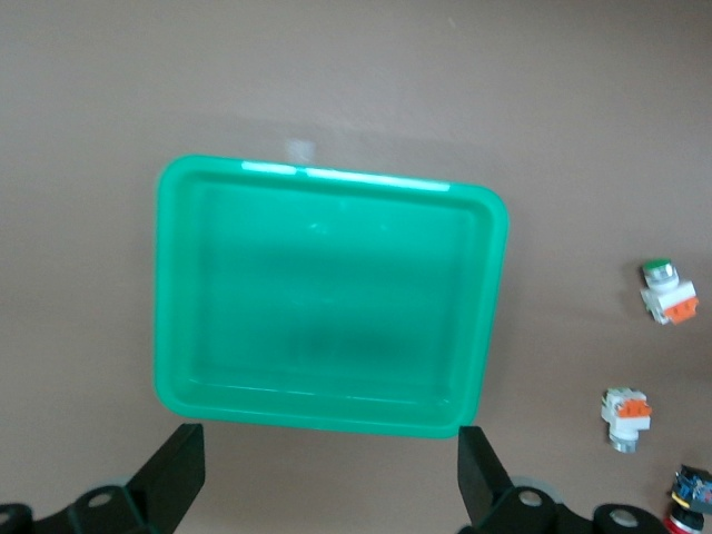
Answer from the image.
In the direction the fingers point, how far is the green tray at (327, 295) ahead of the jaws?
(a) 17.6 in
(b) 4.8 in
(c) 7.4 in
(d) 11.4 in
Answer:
(d)
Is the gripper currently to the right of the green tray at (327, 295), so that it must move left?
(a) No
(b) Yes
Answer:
(b)
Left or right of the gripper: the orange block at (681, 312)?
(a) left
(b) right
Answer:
(b)
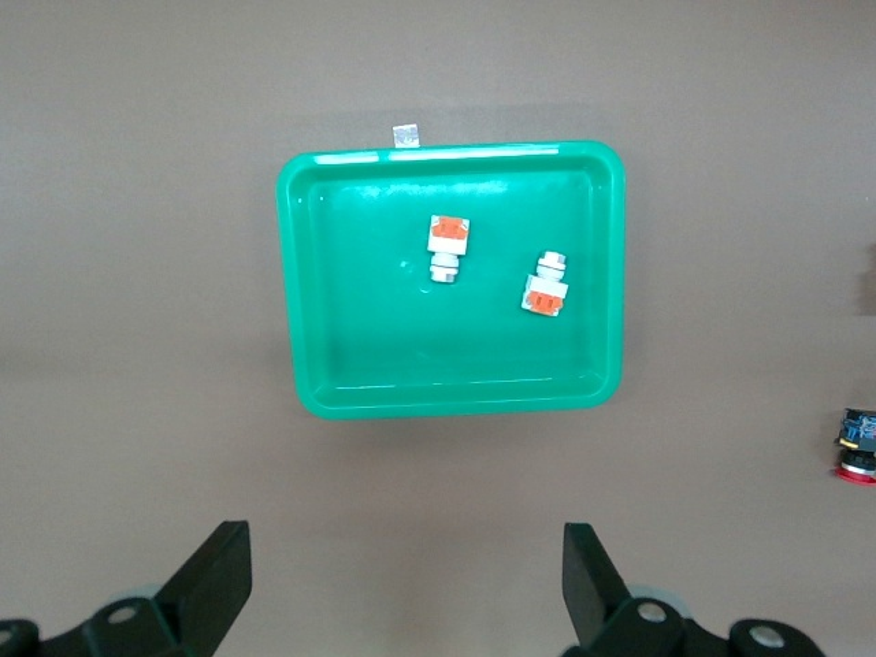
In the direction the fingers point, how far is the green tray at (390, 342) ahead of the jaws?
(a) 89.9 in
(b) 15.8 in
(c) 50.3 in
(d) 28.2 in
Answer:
(b)
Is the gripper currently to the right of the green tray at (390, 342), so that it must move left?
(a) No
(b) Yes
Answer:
(b)
